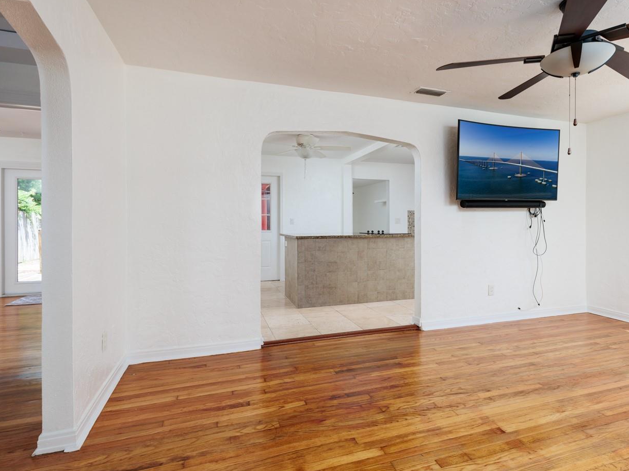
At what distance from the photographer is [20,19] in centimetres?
158

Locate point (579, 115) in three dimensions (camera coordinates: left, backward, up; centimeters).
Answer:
(-312, -410, 142)

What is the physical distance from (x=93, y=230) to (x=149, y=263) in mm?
900

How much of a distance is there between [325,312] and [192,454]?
292 centimetres

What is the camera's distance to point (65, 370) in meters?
1.90

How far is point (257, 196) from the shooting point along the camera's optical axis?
3.34 metres

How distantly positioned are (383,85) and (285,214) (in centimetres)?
405

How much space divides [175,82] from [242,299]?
6.34ft

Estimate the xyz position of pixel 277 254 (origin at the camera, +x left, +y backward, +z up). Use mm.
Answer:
(707, -7217, -371)

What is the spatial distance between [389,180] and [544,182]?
3930 mm

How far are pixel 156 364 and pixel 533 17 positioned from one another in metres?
3.64

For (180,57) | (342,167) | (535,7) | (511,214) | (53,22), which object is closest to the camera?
(53,22)

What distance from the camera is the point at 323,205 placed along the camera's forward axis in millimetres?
7288

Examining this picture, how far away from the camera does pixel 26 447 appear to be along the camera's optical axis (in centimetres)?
197

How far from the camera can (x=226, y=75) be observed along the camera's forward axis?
316cm

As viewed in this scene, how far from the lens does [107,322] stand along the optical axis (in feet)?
8.21

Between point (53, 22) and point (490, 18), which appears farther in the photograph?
point (490, 18)

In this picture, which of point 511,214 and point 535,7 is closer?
point 535,7

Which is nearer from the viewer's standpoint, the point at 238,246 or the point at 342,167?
the point at 238,246

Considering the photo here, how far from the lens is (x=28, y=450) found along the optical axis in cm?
195

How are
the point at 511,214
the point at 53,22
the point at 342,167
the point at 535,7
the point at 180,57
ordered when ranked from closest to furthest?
the point at 53,22
the point at 535,7
the point at 180,57
the point at 511,214
the point at 342,167

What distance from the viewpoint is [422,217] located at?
387 cm

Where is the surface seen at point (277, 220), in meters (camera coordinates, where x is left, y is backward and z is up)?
(0.70, -7.16, 0.30)
